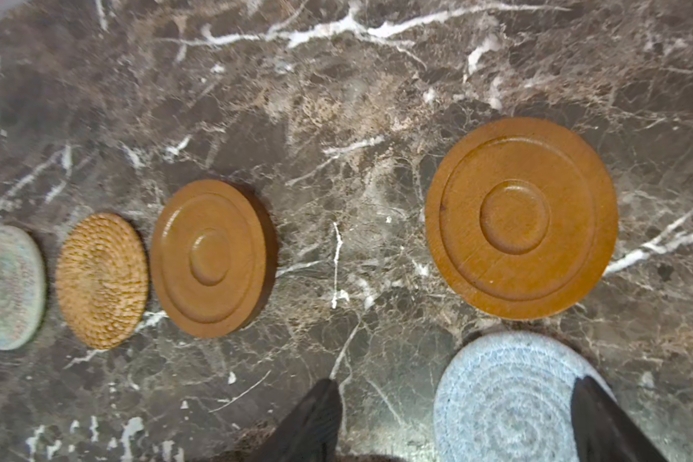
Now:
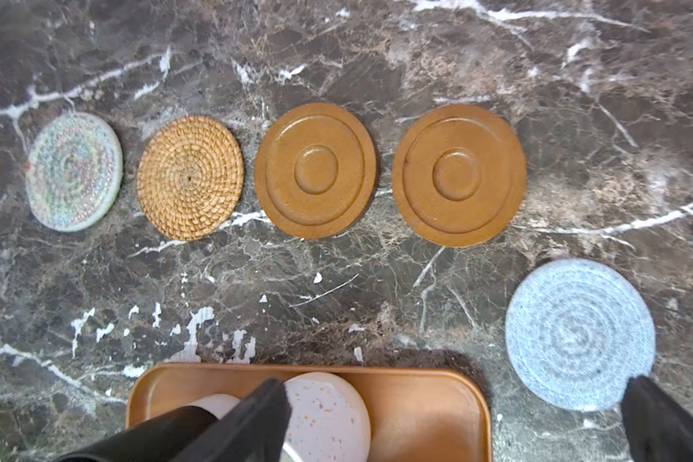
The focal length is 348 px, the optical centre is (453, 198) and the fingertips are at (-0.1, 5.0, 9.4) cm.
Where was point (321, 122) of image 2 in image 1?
[206, 202]
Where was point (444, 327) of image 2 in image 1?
[368, 428]
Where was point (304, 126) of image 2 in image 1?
[191, 209]
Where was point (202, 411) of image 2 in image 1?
out of view
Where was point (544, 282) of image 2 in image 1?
[472, 366]
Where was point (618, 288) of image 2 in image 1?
[566, 367]
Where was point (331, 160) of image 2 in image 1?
[223, 244]
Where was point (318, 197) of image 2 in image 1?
[215, 288]
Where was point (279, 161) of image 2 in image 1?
[173, 253]
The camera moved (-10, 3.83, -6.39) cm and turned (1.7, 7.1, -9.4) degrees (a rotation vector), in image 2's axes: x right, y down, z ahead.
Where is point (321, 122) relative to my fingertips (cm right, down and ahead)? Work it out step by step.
In image 1: (206, 202)
Lens distortion: small
Without the rotation = (206, 202) rotated by (-1.7, -7.1, 9.4) degrees = (137, 165)
Shift in x = 137 - 321 = -184 px
Pixels from centre = 137 - 453 = -316 px
Depth = (focal length × move right - pixels from centre × move ahead) / shift = (348 × (-10) - (-316) × (-6.39)) / (-184) = (-3480 - 2019.24) / (-184) = -5499.24 / (-184) = 29.9 cm
Right of the camera ≈ -11.3 cm
Down from the camera ≈ -6.1 cm
Offset = (right, down, depth) - fingertips = (-11.3, -6.1, 29.9) - (-0.1, 5.0, 9.4) = (-11.2, -11.1, 20.5) cm
Between the fingers? no
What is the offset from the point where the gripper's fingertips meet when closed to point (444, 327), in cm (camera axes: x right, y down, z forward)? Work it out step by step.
In image 1: (368, 428)
Lens distortion: small
Without the rotation = (368, 428) rotated by (-1.7, -7.1, 9.4) degrees = (278, 432)
Shift in x = 278 - 444 = -166 px
Pixels from centre = 278 - 453 = -175 px
Depth = (focal length × move right - pixels from centre × move ahead) / shift = (348 × (-10) - (-175) × (-6.39)) / (-166) = (-3480 - 1118.25) / (-166) = -4598.25 / (-166) = 27.7 cm
Right of the camera ≈ -0.7 cm
Down from the camera ≈ 9.6 cm
Offset = (right, down, depth) - fingertips = (-0.7, 9.6, 27.7) - (-0.1, 5.0, 9.4) = (-0.6, 4.6, 18.3) cm
Between the fingers? no
